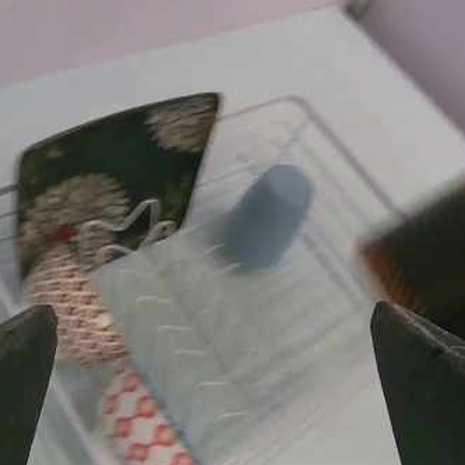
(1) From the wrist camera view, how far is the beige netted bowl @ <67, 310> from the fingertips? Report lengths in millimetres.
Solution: about 295 millimetres
